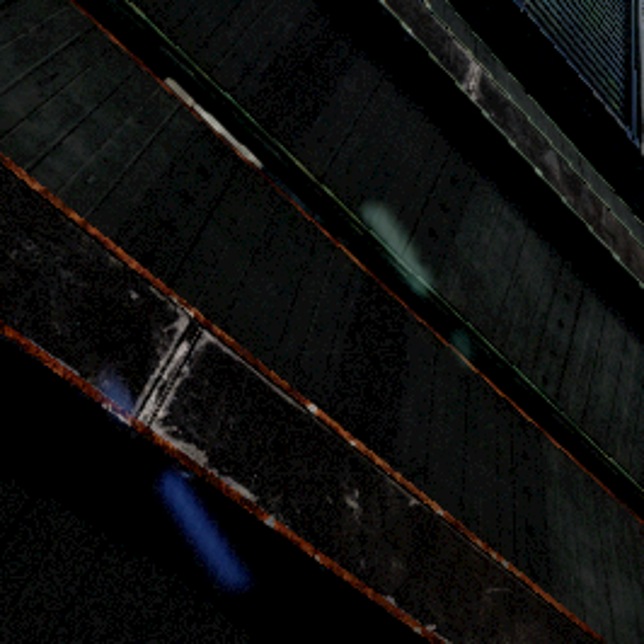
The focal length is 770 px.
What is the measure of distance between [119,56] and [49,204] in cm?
136

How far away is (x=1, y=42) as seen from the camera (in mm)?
3045

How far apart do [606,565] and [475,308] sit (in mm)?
1611

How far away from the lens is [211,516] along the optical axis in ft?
8.33

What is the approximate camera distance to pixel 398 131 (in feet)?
15.7

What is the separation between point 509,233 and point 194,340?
3050 mm

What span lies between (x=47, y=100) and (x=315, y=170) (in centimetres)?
156

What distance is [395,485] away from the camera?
117 inches

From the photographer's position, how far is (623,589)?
163 inches

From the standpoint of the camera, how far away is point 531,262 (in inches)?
203

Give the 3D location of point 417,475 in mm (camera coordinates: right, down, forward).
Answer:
(418, 688, 3377)

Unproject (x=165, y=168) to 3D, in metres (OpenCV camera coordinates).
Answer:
(-0.67, -0.64, 3.35)

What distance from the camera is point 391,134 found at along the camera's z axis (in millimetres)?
4721

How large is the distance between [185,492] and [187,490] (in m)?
0.01

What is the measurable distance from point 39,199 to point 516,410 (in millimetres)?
2964

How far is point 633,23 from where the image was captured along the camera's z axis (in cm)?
1315

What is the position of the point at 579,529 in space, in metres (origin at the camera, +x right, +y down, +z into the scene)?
(1.41, 1.15, 4.19)

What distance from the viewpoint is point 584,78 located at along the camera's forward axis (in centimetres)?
1001
